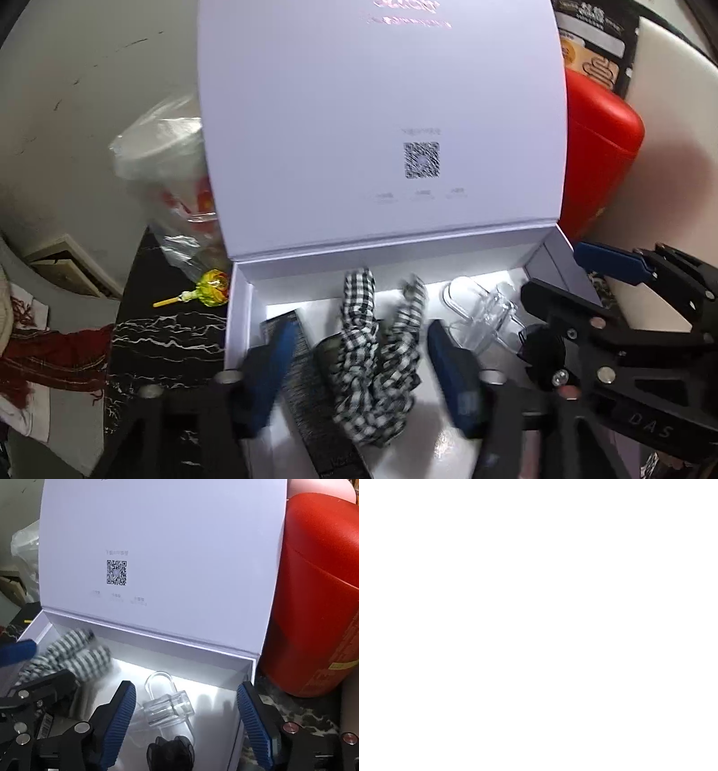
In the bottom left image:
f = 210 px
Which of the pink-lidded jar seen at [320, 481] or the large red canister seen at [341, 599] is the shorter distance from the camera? The large red canister, I think.
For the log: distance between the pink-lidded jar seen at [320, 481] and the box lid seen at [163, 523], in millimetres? Estimated: 141 millimetres.
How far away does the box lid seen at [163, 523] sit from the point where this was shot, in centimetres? 12.8 centimetres from the camera.
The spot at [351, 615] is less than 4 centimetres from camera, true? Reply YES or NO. NO
